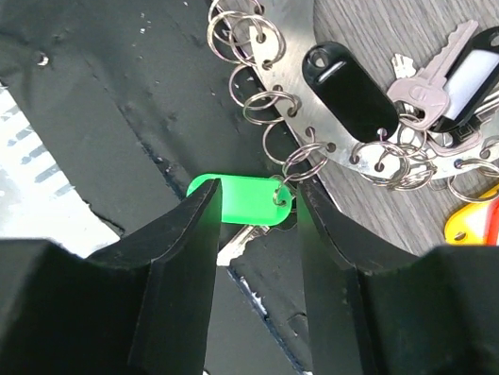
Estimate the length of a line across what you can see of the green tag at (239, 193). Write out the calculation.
Real span ≈ 2.2 cm
Opposite edges: (238, 223), (241, 175)
Span in pixels = √((241 - 238)² + (223 - 175)²) = 48 px
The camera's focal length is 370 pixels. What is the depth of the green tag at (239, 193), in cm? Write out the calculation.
Depth = focal length · real span / span in pixels = 370 · 2.2 / 48 = 17.0 cm
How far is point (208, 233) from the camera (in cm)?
11.1
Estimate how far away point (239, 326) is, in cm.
18.9
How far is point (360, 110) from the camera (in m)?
0.149
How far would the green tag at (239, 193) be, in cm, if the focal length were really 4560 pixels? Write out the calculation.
Depth = focal length · real span / span in pixels = 4560 · 2.2 / 48 = 209.0 cm
